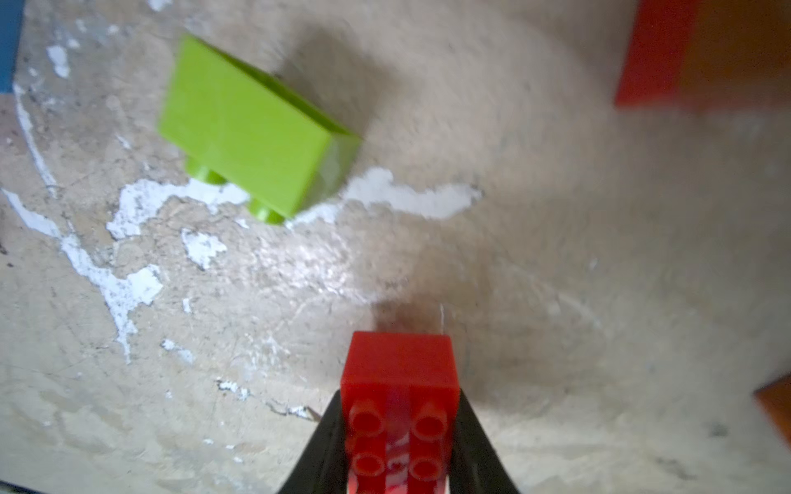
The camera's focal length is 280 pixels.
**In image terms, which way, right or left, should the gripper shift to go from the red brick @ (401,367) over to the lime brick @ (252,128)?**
left

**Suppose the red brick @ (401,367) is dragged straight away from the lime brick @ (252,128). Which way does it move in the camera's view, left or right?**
right

